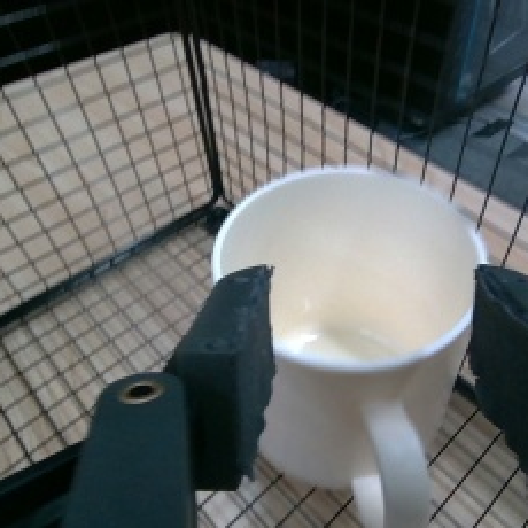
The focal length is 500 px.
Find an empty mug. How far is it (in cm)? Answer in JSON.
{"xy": [352, 262], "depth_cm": 20.0}
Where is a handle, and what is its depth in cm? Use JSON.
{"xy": [393, 476], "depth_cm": 12.0}
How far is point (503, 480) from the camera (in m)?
0.198
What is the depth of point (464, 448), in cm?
20.7
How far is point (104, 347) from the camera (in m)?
0.238
